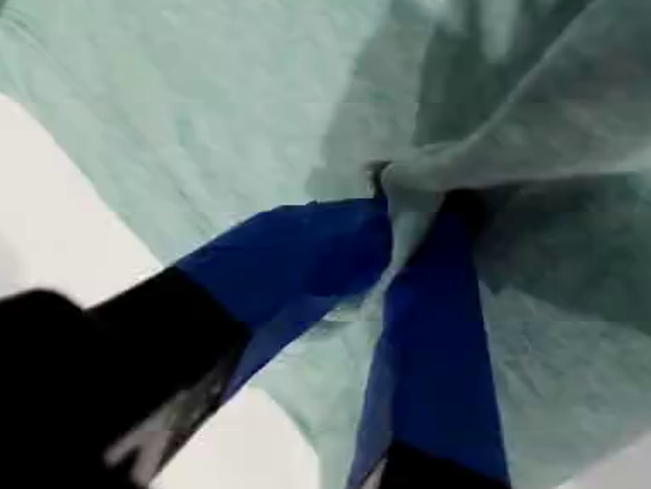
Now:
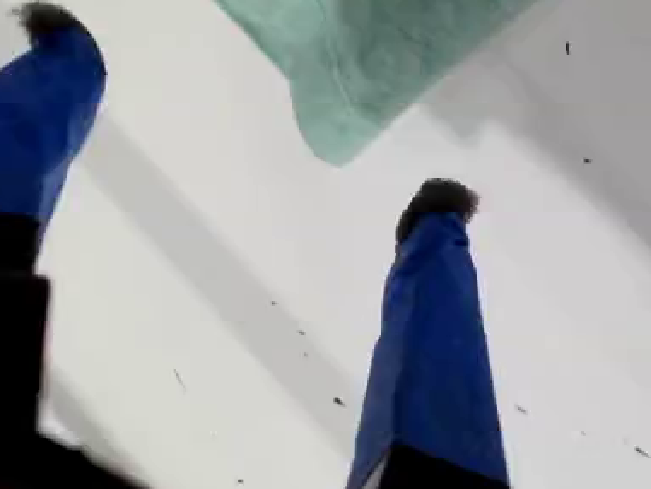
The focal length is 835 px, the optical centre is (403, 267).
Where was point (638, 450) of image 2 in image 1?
out of view
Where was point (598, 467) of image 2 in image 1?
out of view
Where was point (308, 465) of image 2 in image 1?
out of view
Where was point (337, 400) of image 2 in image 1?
out of view
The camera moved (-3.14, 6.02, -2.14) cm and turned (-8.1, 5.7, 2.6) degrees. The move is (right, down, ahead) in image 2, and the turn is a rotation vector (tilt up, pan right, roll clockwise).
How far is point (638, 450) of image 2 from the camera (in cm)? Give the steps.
Same point in image 1: out of view, so can't triangulate
Depth by eye ≈ 22.1 cm
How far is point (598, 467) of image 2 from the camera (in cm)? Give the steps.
Same point in image 1: out of view, so can't triangulate
Depth by eye ≈ 23.1 cm
